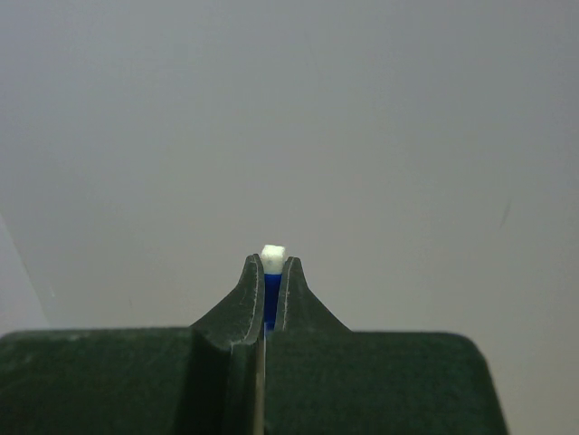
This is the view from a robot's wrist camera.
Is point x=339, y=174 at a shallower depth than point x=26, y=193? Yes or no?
yes
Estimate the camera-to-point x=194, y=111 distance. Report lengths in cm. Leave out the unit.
33.3
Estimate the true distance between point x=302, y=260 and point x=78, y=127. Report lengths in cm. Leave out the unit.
29.7
